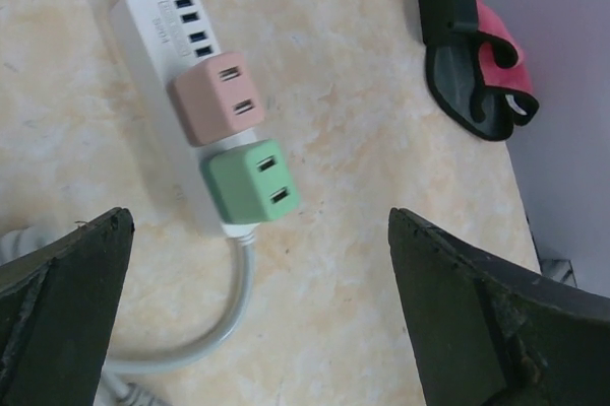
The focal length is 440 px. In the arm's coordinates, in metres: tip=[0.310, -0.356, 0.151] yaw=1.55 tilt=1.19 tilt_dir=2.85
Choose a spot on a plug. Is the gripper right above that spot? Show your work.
Plug: pixel (247, 177)
Spot straight below the gripper: (129, 238)
Gap right in the image ≈ 0.034 m
Gap up in the image ≈ 0.029 m
Image right, in the arm's axes = (cos(yaw), sin(yaw)) = (cos(1.55), sin(1.55)) = (0.021, 1.000)
Image up, in the arm's axes = (-sin(yaw), cos(yaw)) = (-1.000, 0.021)
Move = gap right · image right + gap up · image up = 0.034 · (0.021, 1.000) + 0.029 · (-1.000, 0.021) = (-0.028, 0.035) m
Target = tip + move = (0.310, -0.356) + (-0.028, 0.035) = (0.282, -0.321) m
Length of the move = √((-0.028)² + 0.035²) = 0.045 m
Lined up (within 0.02 m)? 0.045 ≥ 0.02, so no
